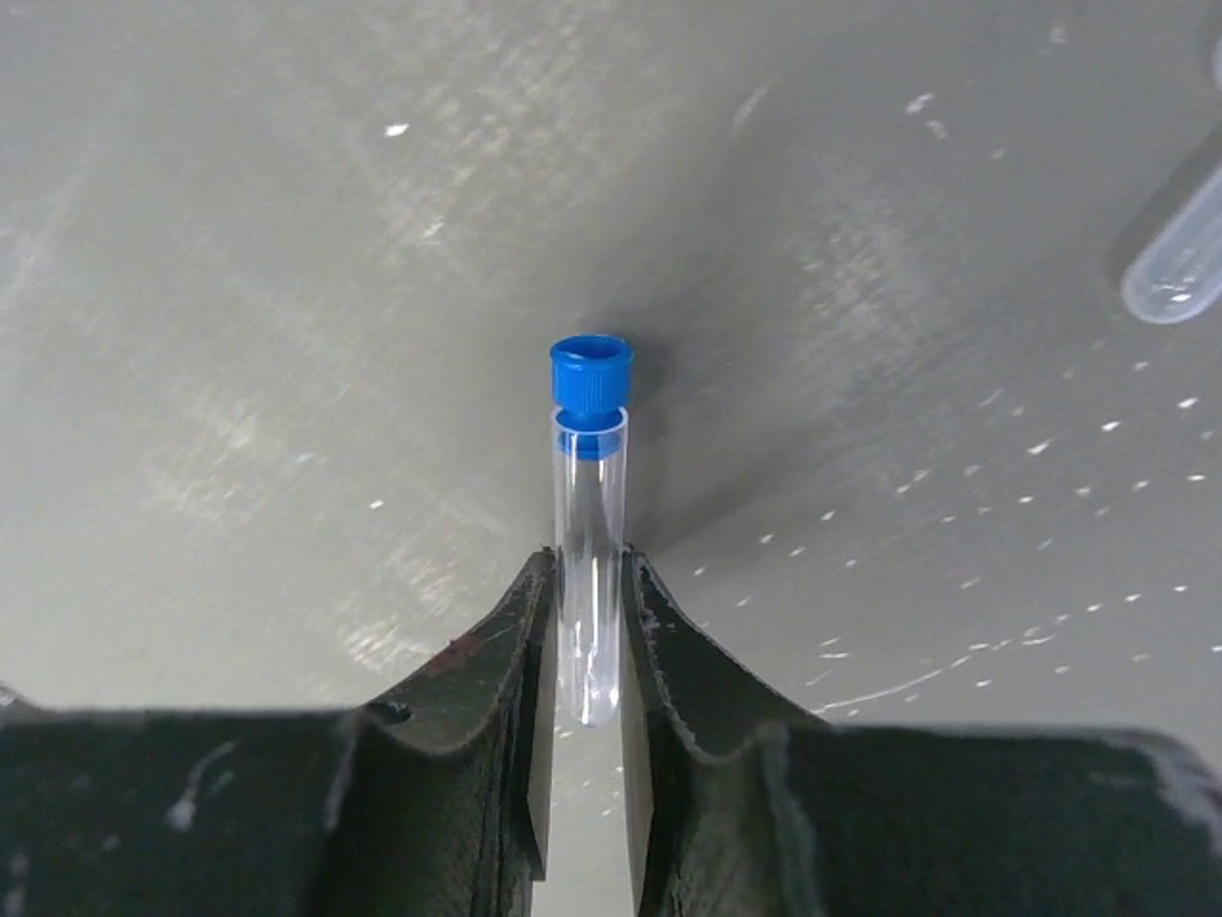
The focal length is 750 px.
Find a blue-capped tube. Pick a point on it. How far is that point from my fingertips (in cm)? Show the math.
Where the fingertips would meet: at (592, 566), depth ≈ 14.9 cm
Blue-capped tube: at (592, 363), depth ≈ 11.6 cm
Forward = object depth - fingertip depth = 11.6 - 14.9 = -3.3 cm
Right of the fingertips ≈ 0.1 cm
Down from the fingertips ≈ -3.6 cm
Distance = √(forward² + right² + down²) = √((-3.3)² + 0.1² + (-3.6)²) = 4.9 cm
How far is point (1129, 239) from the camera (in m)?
0.11
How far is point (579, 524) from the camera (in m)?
0.14
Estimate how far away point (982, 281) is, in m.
0.12
